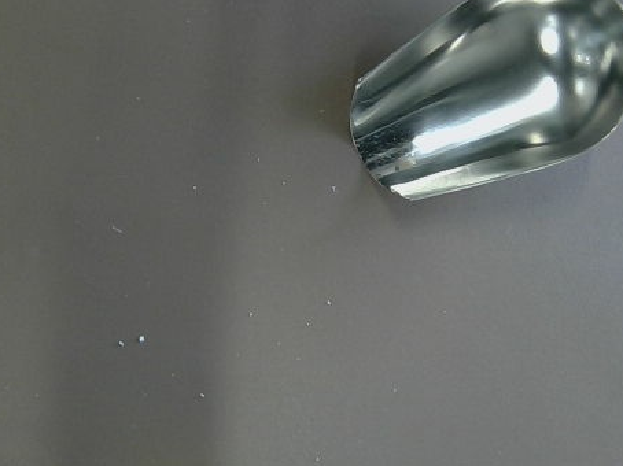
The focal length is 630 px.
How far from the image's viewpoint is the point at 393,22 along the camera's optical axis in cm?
34.5

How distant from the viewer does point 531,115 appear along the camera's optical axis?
321 millimetres

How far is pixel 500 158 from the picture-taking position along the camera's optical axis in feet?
1.083

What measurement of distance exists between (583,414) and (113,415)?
0.862 ft

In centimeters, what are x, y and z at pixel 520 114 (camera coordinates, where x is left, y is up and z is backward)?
(-10.9, 6.2, -32.2)

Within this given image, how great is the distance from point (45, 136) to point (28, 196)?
0.110 feet

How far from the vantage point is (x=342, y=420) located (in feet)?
1.173

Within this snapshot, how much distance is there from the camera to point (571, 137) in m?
0.323

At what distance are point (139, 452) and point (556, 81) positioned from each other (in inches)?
11.74

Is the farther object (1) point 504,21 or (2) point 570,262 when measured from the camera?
(2) point 570,262

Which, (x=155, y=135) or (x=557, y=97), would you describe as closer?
(x=557, y=97)

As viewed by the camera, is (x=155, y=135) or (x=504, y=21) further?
(x=155, y=135)

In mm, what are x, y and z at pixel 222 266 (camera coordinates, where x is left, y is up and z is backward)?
(48, -18, -352)

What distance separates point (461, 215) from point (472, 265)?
0.029 meters

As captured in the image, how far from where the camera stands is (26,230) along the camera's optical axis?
0.351 m

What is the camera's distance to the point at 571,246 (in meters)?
0.352

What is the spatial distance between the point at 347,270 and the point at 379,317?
0.104ft

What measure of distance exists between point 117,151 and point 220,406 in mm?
150

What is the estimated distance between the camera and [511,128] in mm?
324

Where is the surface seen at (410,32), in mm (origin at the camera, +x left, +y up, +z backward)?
(-55, 112, -345)

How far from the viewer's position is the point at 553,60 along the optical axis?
316 mm
